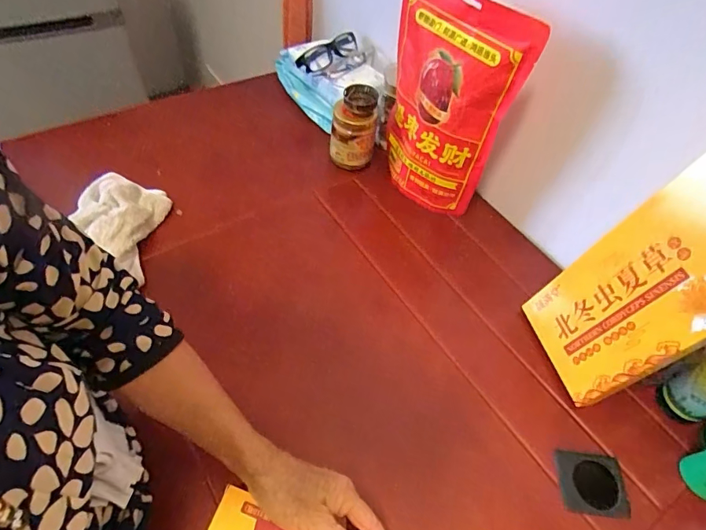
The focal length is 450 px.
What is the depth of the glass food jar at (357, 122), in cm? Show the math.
Edge pixels: (357, 83), (350, 170)
Actual size ≈ 13.3 cm
Size in pixels = √((357 − 350)² + (170 − 83)²) = 87 px
Depth = focal length × actual size ÷ size in pixels = 450 × 13.3 ÷ 87 = 68.8 cm
